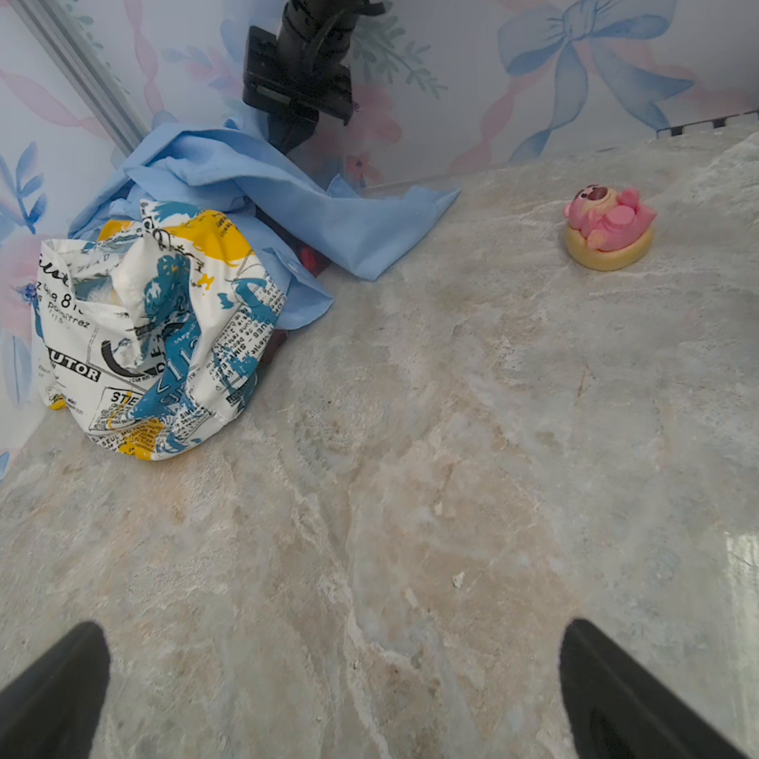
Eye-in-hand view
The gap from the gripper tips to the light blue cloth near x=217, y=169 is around 42 cm.
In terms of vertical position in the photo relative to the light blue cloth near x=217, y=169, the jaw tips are further down.
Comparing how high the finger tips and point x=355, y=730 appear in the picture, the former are higher.
